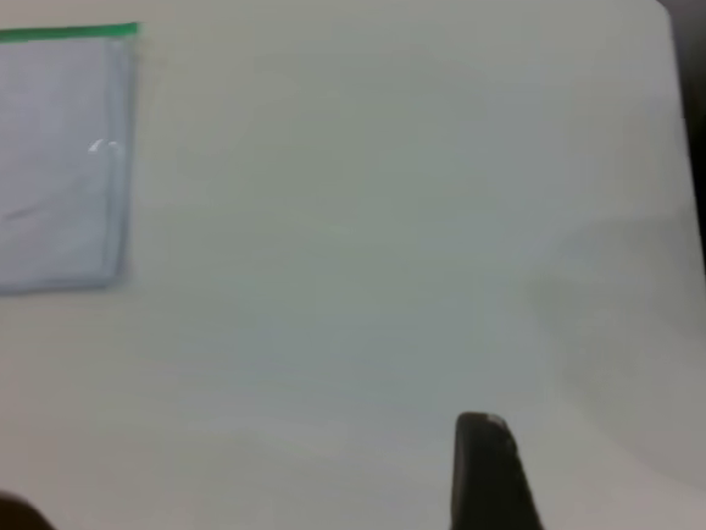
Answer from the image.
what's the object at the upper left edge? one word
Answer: Bag
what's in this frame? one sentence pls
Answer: A mostly bare whitish tabletop with a plastic bag with a green top strip partly in view at the upper left, and dark gripper tips at the bottom edge.
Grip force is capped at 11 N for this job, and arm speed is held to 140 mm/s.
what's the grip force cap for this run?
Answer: 11 N
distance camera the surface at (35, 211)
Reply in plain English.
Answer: The distance between the lens and the surface at (35, 211) is 52.1 centimetres.
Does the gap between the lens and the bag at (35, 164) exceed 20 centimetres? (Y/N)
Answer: Y.
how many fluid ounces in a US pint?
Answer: 16 fluid ounces
